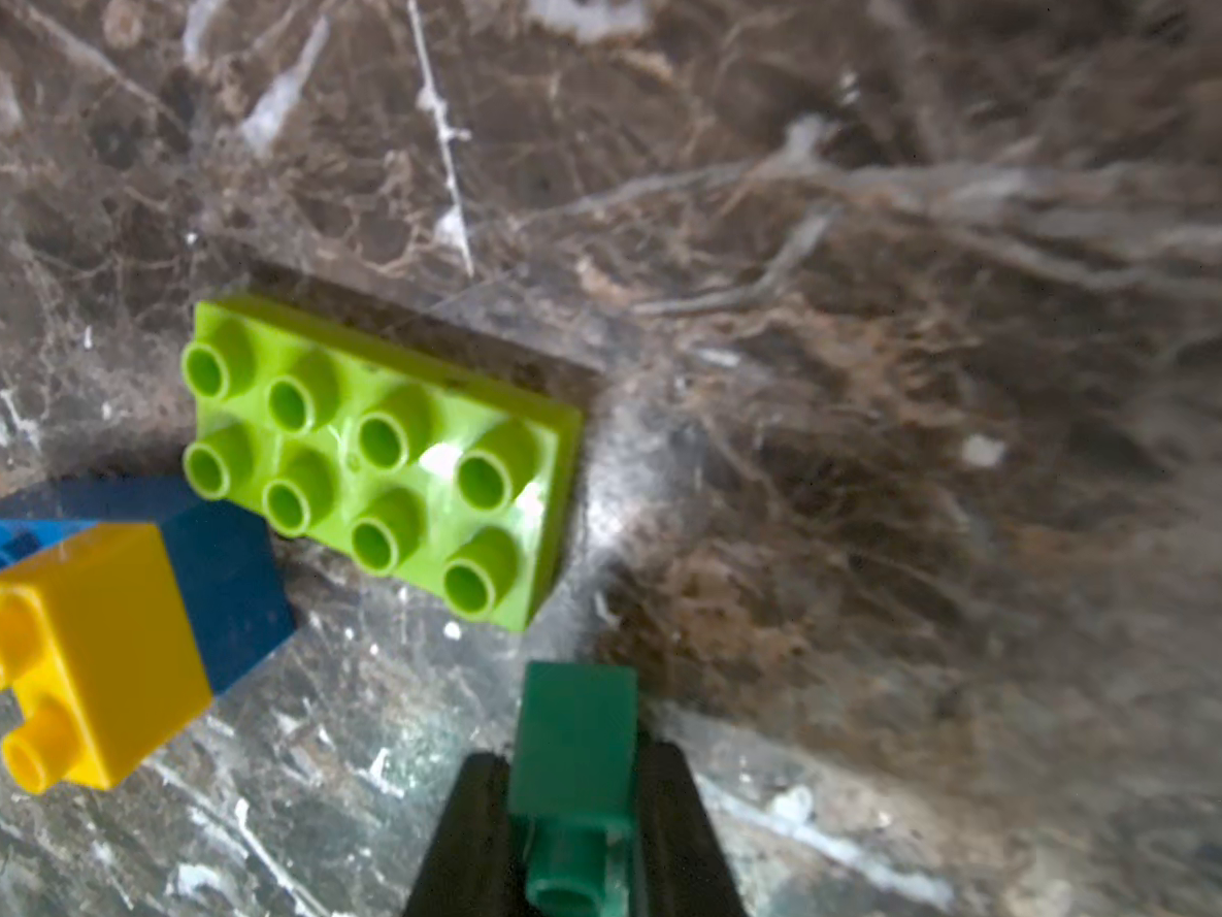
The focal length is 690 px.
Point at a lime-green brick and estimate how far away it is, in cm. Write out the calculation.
Pixel: (399, 458)
Edges: (337, 549), (407, 349)
Apparent size = √((407 − 337)² + (549 − 349)²) = 212 px
Physical size ≈ 3.2 cm
Distance = focal length × physical size / apparent size = 690 × 3.2 / 212 = 10.4 cm
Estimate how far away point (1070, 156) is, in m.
0.071
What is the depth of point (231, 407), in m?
0.111
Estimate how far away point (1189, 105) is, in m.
0.067
